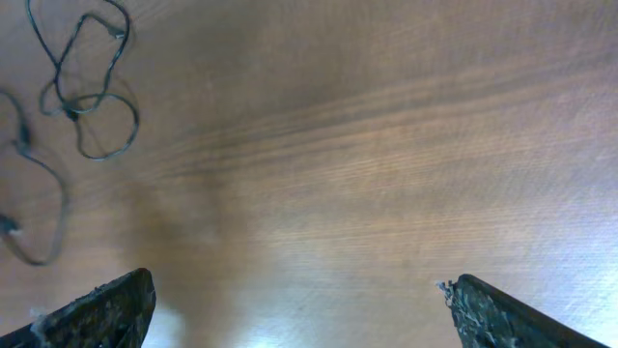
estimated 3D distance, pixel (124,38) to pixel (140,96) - 69 millimeters
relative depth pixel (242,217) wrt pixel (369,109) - 56 millimeters
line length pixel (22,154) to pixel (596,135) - 641 millimeters
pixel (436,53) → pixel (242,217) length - 205 millimeters
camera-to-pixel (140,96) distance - 338 millimeters
